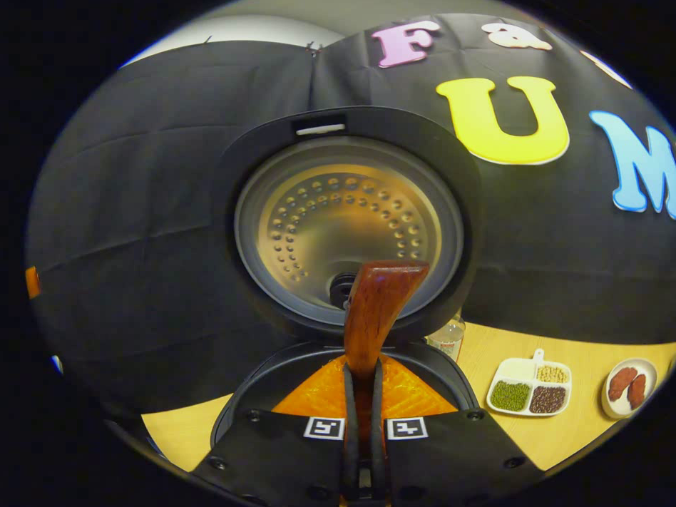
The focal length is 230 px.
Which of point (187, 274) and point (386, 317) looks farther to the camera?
point (187, 274)

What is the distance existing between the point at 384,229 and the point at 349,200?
3.6cm

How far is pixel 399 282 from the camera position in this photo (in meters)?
0.090

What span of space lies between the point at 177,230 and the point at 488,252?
85.8cm

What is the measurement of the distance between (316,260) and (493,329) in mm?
513

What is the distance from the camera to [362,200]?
6.07 inches

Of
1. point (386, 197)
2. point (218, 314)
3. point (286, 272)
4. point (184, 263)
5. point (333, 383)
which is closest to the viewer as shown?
point (333, 383)

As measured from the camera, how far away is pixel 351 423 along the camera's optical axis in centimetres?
6.3

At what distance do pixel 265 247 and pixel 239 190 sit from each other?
0.196 ft

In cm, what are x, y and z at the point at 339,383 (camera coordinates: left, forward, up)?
(0.1, 9.7, -7.3)

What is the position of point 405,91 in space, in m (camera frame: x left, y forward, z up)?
(-0.183, 0.506, 0.565)

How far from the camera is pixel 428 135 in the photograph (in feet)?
0.360

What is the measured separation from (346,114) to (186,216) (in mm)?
659

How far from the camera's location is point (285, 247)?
0.189m

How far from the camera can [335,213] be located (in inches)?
6.52

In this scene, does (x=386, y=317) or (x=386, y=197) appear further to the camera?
(x=386, y=197)

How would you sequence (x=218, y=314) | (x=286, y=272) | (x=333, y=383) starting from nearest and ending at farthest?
(x=333, y=383) < (x=286, y=272) < (x=218, y=314)

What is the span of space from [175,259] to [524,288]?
37.72 inches

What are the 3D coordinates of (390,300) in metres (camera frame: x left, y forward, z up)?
(-0.022, 0.091, -0.022)

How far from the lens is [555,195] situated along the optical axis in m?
0.325

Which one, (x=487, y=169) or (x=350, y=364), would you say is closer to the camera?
(x=350, y=364)

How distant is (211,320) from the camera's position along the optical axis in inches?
24.46

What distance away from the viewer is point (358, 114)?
0.109 m
